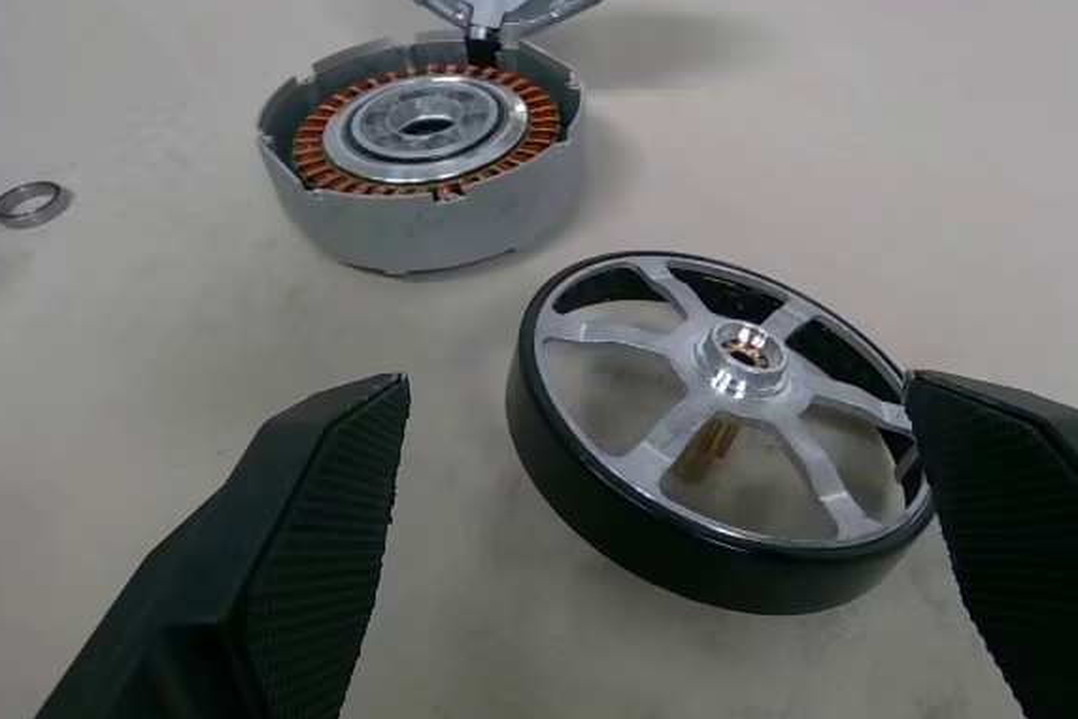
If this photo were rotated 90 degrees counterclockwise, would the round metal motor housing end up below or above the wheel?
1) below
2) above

1

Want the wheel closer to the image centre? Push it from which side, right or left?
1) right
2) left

1

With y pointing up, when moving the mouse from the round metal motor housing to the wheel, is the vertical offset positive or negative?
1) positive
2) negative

2

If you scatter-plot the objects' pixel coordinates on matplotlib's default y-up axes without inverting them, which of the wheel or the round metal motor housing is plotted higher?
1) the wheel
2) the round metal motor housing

1

